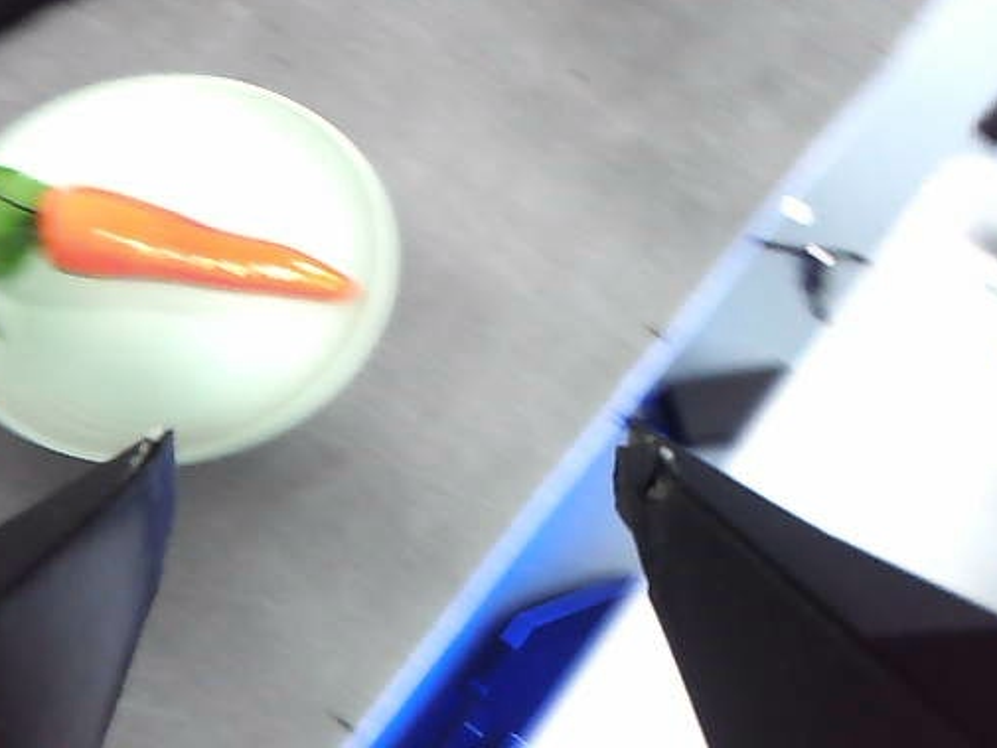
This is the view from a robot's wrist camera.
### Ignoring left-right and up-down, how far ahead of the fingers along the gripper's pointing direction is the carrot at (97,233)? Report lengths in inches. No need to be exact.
Moving straight along its axis, the tool tip reaches the level of the carrot at (97,233) after 11 in.

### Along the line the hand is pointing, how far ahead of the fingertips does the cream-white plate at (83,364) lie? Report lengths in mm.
The fingertips would draw level with the cream-white plate at (83,364) after a forward move of 245 mm.

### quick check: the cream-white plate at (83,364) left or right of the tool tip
Compared with the jaws, the cream-white plate at (83,364) is off to the left.

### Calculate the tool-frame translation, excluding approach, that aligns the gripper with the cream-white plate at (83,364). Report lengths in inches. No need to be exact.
The sideways and vertical offset from the gripper's axis to the cream-white plate at (83,364) is 6 in left and 4 in down.

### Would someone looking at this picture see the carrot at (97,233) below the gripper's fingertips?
No.

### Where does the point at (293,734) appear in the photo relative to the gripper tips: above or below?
In the photo, the point at (293,734) is below the gripper tips.

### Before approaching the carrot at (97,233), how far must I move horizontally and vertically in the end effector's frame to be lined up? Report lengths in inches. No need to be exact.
To center the carrot at (97,233) on the tool axis, the gripper moves 5 in left and 2 in down.

